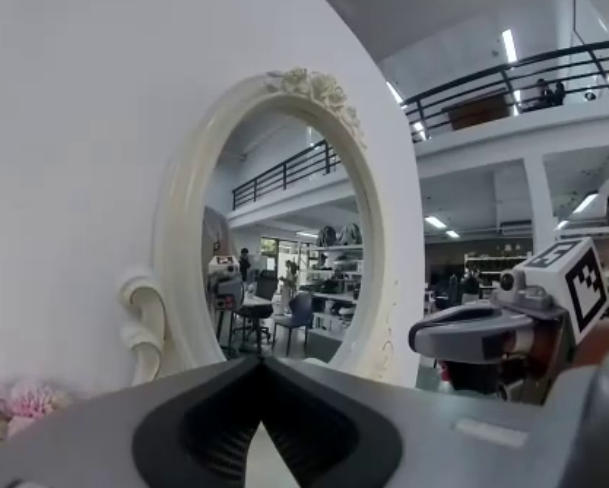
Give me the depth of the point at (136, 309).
Approximately 0.181m.

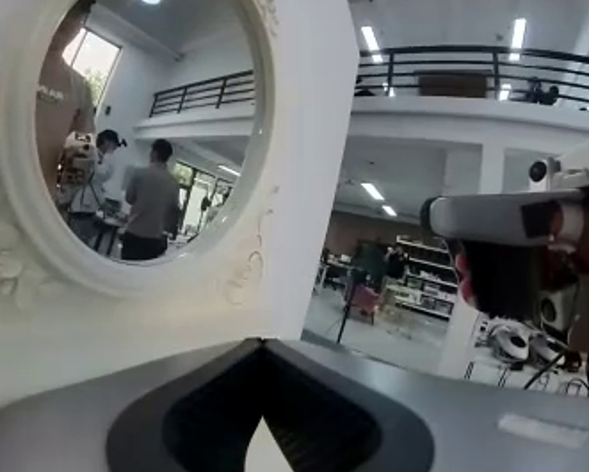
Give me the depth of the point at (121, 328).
Approximately 0.374m.

